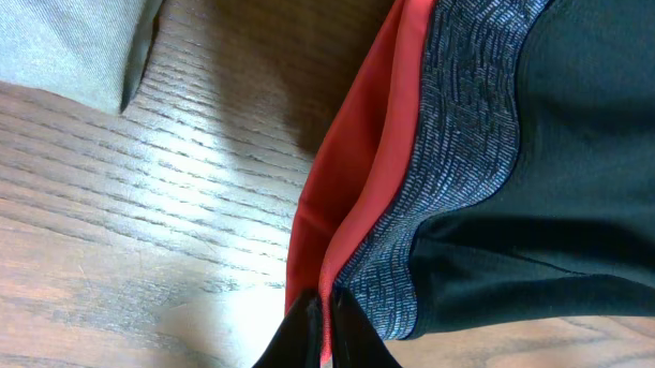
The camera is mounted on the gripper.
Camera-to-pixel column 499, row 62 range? Approx. 140 millimeters
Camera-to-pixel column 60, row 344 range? Approx. 159 millimeters
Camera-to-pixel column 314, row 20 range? Approx. 121 millimeters
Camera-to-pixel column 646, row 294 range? Approx. 214 millimeters
